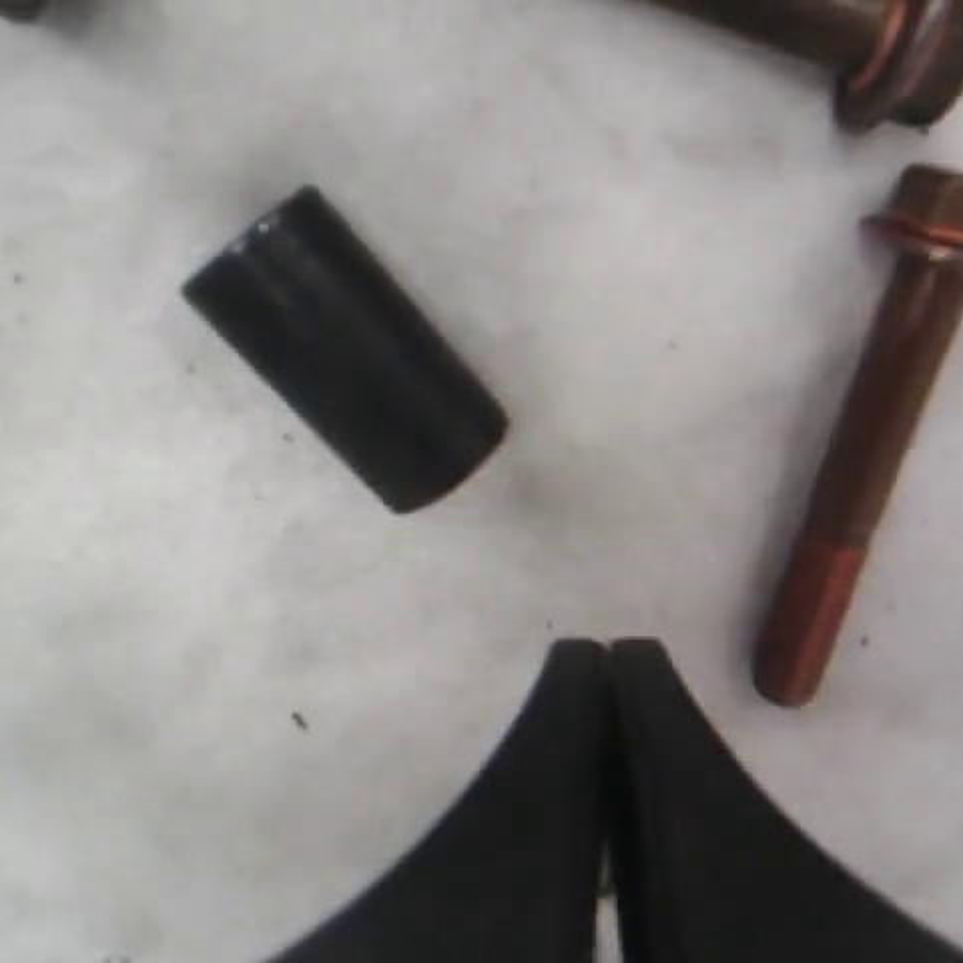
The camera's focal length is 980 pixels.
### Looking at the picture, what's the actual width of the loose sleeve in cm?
1.8 centimetres.

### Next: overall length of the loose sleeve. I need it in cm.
3.6 centimetres.

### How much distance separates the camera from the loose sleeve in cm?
10.9 centimetres.

